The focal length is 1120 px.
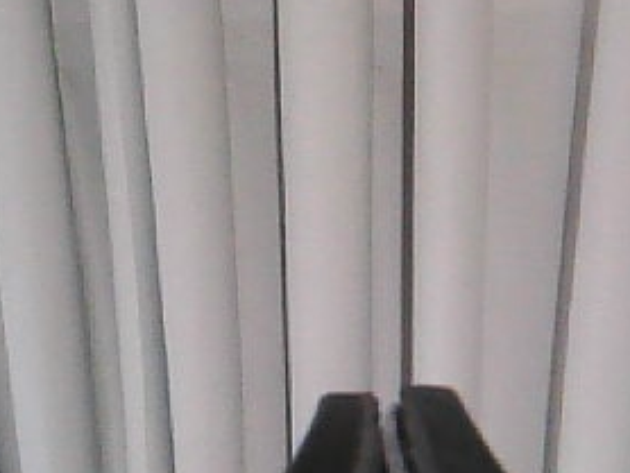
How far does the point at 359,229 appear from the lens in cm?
96.7

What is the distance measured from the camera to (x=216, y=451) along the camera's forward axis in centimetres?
103.0

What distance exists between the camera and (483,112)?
0.907 m

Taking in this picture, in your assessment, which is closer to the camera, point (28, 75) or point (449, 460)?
point (449, 460)

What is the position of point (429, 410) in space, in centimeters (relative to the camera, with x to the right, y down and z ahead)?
(1.1, 1.7, 11.0)

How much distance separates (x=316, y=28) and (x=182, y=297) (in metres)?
0.257

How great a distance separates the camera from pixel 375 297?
1.019m

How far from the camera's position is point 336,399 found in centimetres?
11.2

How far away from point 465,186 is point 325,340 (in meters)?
0.191

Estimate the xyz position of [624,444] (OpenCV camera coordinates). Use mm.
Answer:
(284, 191, 1027)

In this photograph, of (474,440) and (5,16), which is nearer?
(474,440)

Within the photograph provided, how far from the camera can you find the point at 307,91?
0.905 meters

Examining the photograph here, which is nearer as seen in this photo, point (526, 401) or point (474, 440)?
point (474, 440)

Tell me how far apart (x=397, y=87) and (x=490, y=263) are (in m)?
0.177

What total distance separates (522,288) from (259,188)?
0.827 ft

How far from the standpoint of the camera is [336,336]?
1.001 meters

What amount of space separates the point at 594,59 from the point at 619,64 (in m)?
0.020

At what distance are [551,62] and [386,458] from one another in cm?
87.4

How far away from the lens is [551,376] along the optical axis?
1.043m

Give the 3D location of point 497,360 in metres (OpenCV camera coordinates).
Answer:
(0.168, 0.114, 1.029)

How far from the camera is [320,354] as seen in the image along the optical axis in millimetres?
1004
